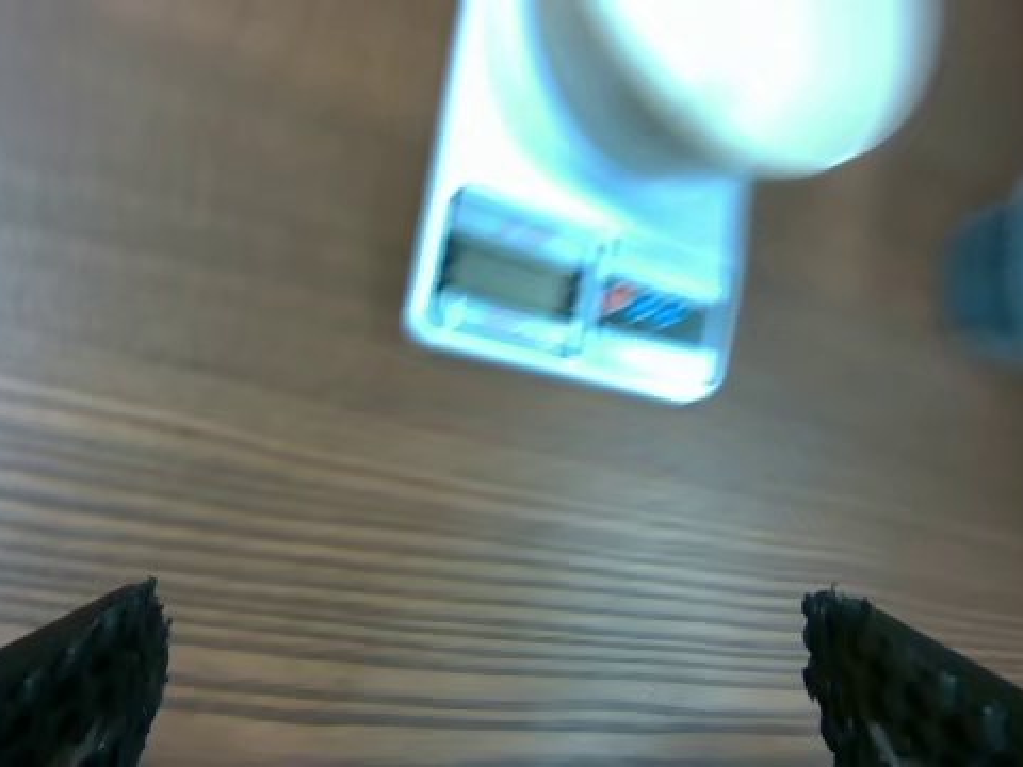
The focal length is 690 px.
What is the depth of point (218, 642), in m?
0.24
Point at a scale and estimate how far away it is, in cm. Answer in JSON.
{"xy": [578, 267], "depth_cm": 29.2}
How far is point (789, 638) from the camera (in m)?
0.36
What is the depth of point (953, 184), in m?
0.45
